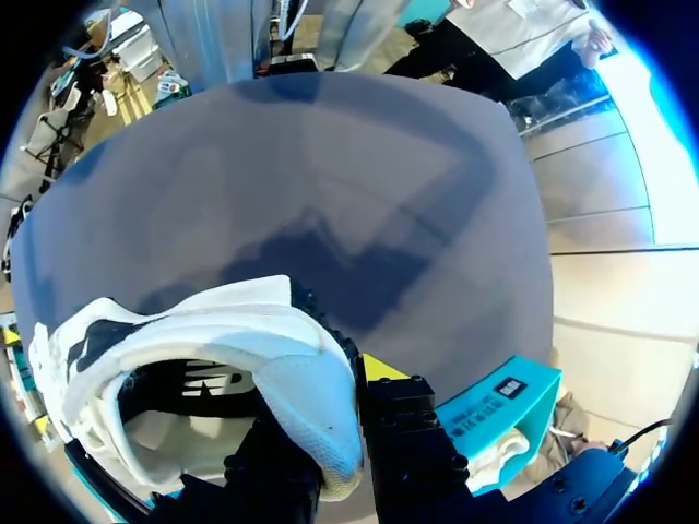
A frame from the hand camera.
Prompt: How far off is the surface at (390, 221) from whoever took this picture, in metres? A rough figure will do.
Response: 0.33 metres.

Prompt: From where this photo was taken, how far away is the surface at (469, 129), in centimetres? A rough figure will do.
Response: Approximately 38 centimetres.

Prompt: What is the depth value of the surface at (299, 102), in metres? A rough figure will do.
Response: Maybe 0.29 metres.

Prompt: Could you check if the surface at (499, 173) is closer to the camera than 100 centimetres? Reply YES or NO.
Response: YES

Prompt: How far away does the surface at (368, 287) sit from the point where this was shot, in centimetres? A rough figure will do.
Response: Estimated at 32 centimetres.

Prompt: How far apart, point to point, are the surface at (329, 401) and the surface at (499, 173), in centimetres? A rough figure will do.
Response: It comes to 54 centimetres.

